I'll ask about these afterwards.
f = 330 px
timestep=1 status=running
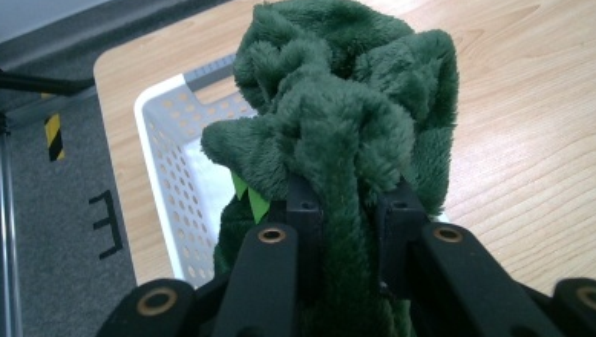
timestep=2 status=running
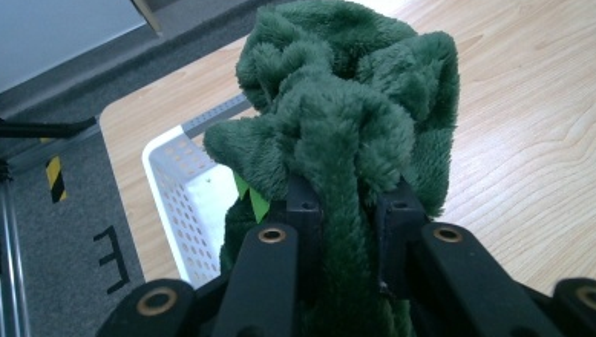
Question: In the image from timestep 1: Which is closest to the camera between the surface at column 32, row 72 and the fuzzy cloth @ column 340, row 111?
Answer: fuzzy cloth @ column 340, row 111

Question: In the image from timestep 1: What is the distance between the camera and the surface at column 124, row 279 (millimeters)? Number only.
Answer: 902

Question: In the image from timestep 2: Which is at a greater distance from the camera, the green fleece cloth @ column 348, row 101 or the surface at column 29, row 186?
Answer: surface at column 29, row 186

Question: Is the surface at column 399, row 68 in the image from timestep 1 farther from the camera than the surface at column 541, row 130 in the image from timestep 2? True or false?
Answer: false

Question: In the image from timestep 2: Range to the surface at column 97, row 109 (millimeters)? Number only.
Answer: 1231

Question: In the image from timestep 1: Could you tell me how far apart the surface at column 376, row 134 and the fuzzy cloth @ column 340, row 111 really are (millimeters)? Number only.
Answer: 12

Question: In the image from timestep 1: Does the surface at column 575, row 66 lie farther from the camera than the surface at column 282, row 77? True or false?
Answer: true

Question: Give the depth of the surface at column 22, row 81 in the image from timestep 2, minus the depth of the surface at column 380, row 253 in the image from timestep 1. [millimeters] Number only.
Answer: 1166

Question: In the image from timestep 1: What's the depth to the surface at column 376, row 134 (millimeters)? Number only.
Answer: 84

